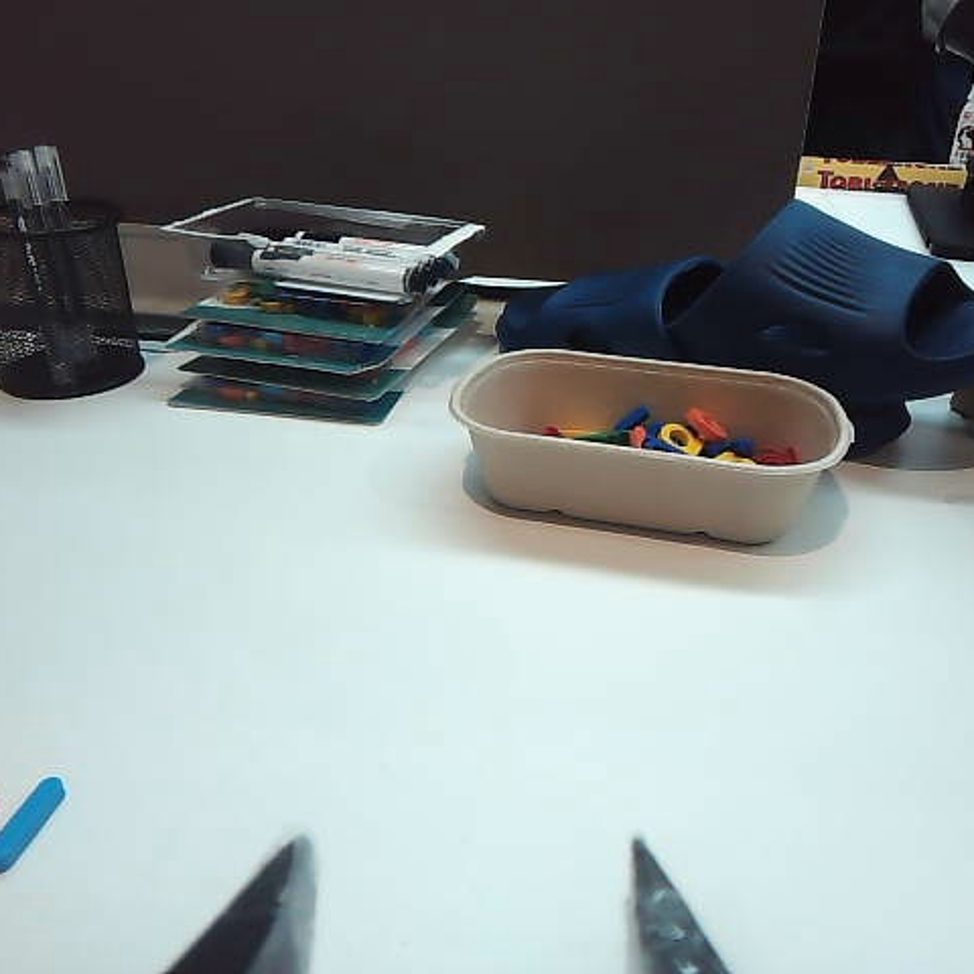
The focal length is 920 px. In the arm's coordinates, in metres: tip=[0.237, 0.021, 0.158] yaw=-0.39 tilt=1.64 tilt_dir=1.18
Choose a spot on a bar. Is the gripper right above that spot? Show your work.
Bar: pixel (25, 822)
Where the gripper would land: below the image
Offset right in the image ≈ -0.147 m
Offset up in the image ≈ 0.127 m
Image right, in the arm's axes = (cos(yaw), sin(yaw)) = (cos(-0.39), sin(-0.39)) = (0.925, -0.380)
Image up, in the arm's axes = (-sin(yaw), cos(yaw)) = (0.380, 0.925)
Move = offset right · image right + offset up · image up = -0.147 · (0.925, -0.380) + 0.127 · (0.380, 0.925) = (-0.088, 0.173) m
Goal = tip + move = (0.237, 0.021) + (-0.088, 0.173) = (0.149, 0.194) m
Distance to move = √((-0.088)² + 0.173²) = 0.194 m
Lined up (within 0.02 m)? 0.194 ≥ 0.02, so no
